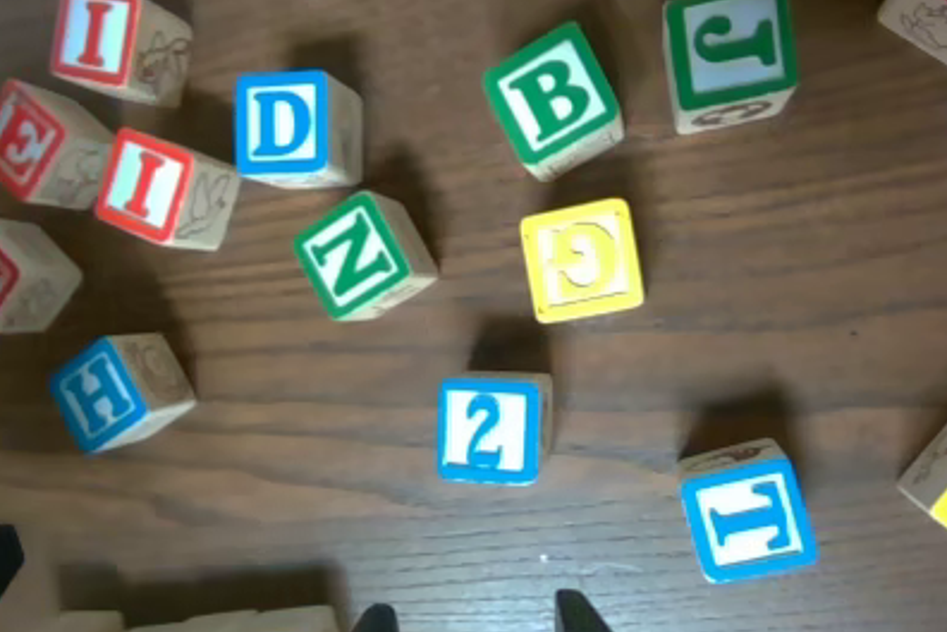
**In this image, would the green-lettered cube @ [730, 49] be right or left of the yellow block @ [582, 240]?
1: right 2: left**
1

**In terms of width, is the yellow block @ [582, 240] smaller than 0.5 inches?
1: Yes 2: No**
2

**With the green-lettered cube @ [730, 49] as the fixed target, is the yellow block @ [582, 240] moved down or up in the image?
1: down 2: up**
2

